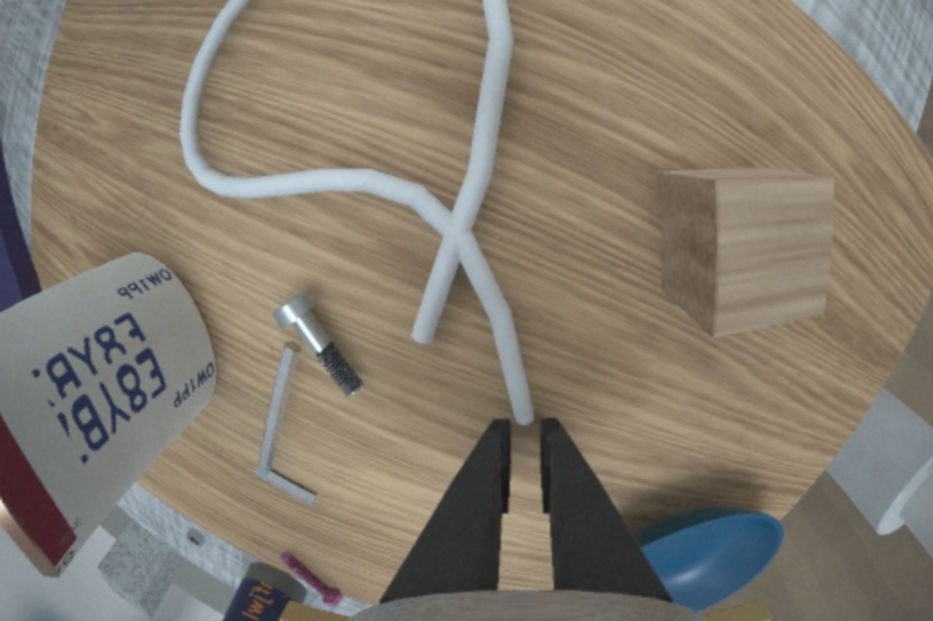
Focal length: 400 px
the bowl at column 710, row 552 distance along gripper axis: 16 mm
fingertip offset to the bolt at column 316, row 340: Left 65 mm; up 42 mm; back 18 mm
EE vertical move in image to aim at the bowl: Down
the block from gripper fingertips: 98 mm
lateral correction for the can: Left 118 mm
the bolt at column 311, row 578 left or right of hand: Left
